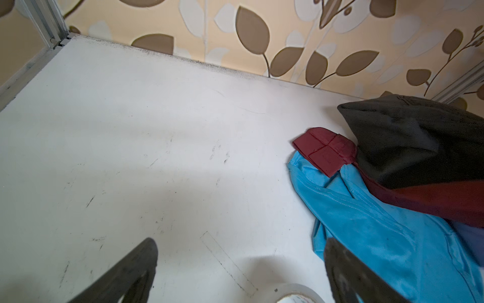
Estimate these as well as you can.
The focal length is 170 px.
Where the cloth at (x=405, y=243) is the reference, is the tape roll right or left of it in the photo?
left
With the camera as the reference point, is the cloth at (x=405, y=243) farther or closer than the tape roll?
farther
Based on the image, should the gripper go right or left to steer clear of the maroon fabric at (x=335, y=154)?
left
